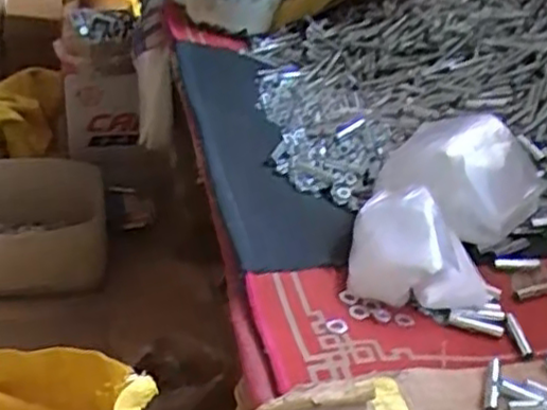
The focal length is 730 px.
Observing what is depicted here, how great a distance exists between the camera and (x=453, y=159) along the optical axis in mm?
626

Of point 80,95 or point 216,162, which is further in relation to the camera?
point 80,95

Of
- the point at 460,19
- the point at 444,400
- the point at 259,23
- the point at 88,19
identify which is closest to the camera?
the point at 444,400

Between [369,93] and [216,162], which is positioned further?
[369,93]

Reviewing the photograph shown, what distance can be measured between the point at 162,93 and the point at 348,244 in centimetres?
48.3

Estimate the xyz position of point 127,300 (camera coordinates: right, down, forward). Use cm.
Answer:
(-26.1, 17.1, 131.4)

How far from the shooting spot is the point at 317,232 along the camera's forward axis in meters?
0.638

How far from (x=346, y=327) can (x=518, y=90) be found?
15.12 inches

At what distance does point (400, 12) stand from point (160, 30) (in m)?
0.370

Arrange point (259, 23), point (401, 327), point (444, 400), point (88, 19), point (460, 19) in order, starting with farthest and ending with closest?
point (88, 19) > point (259, 23) > point (460, 19) > point (401, 327) > point (444, 400)

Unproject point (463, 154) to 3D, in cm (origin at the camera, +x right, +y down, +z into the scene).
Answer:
(16.7, -4.5, 63.2)

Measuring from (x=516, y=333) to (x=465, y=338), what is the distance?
0.133ft

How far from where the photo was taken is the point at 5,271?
1220mm

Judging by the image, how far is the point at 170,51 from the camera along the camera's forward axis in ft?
3.202

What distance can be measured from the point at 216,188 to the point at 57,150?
824 mm

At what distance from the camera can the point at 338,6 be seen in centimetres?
95.4

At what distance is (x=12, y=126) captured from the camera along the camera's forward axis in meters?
1.353

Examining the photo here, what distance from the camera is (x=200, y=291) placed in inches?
50.66

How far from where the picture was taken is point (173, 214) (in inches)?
49.75

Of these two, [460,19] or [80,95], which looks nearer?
[460,19]

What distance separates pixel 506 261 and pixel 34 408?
0.399 m

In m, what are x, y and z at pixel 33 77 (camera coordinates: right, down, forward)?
(-0.465, -0.247, 1.415)

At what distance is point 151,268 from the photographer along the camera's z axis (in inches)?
51.58
